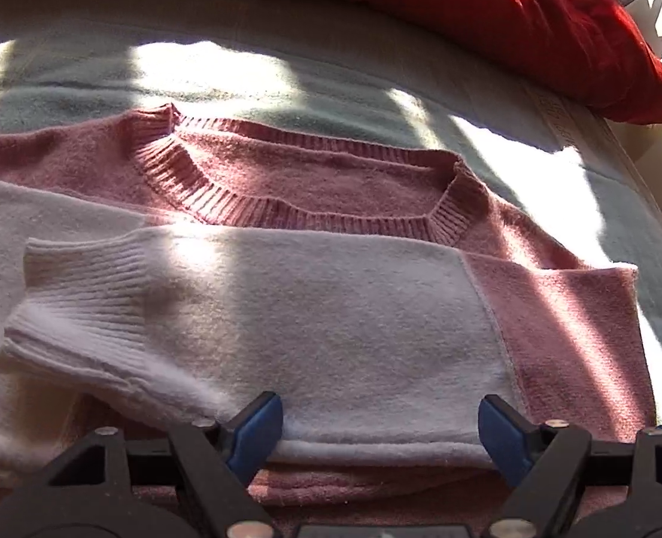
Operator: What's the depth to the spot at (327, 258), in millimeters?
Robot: 204 mm or so.
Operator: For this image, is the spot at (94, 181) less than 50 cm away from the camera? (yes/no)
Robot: yes
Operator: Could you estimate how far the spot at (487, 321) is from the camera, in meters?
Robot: That's 0.213 m.
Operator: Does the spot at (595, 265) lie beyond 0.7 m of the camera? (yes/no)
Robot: no
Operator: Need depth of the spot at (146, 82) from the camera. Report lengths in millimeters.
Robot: Roughly 265 mm.
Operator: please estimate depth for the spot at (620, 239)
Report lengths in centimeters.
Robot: Roughly 38.7 cm.
